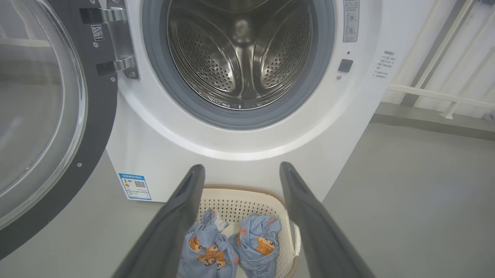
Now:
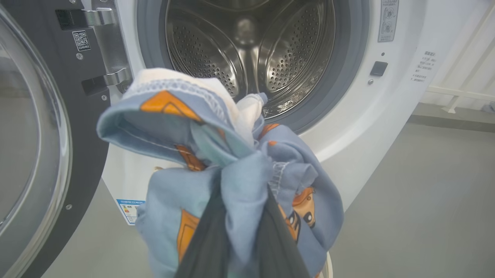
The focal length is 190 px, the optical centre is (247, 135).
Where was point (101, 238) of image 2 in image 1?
[104, 208]
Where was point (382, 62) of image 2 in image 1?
[348, 60]
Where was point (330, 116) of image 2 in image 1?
[305, 106]
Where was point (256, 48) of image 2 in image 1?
[251, 46]
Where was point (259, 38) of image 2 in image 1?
[254, 38]
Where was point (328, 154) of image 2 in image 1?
[302, 142]
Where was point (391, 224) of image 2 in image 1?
[370, 216]
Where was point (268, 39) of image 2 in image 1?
[262, 39]
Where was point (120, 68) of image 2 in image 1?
[127, 56]
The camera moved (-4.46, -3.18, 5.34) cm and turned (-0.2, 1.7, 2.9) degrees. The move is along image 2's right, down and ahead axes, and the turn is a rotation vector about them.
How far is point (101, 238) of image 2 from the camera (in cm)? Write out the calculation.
In image 1: (104, 208)
Lens distortion: small
Without the rotation = (104, 208) rotated by (0.2, -1.7, -2.9) degrees = (99, 216)
Disparity in y = 216 - 238 = -22 px
Pixels from centre = 216 - 135 = 81 px
Depth = (focal length * move down - pixels from centre * move ahead) / disparity = (190 * (-3.18) - 81 * 5.34) / (-22) = (-604.2 - 432.54) / (-22) = -1036.74 / (-22) = 47.1 cm
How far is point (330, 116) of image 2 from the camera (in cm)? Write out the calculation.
In image 1: (305, 106)
Lens distortion: small
Without the rotation = (305, 106) rotated by (0.2, -1.7, -2.9) degrees = (297, 103)
Disparity in x = 297 - 330 = -33 px
Pixels from centre = 297 - 247 = 50 px
Depth = (focal length * move right - pixels from centre * move ahead) / disparity = (190 * (-4.46) - 50 * 5.34) / (-33) = (-847.4 - 267) / (-33) = -1114.4 / (-33) = 33.8 cm
